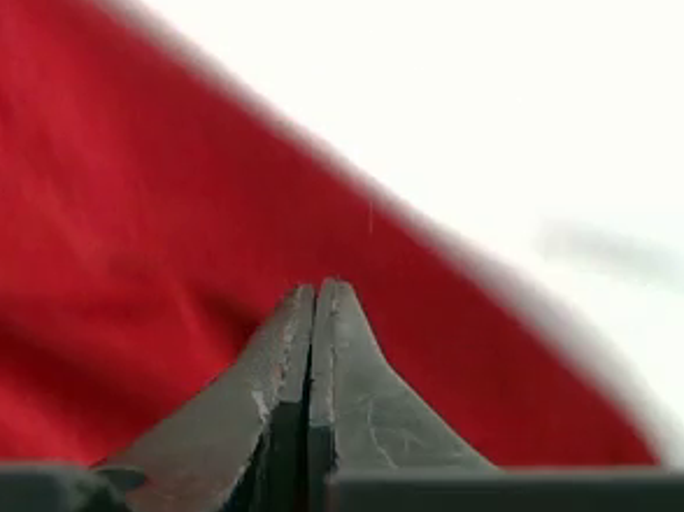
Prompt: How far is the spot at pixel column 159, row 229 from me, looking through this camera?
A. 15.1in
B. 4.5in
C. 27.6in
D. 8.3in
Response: D

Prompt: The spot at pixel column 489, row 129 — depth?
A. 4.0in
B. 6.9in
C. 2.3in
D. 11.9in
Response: B

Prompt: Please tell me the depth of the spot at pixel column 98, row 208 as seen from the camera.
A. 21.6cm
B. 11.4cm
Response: A

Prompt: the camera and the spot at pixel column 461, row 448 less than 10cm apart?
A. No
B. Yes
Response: B

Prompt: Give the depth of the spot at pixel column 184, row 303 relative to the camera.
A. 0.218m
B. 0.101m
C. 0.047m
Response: A

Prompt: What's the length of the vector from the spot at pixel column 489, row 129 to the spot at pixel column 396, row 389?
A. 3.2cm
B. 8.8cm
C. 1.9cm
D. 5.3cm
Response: B

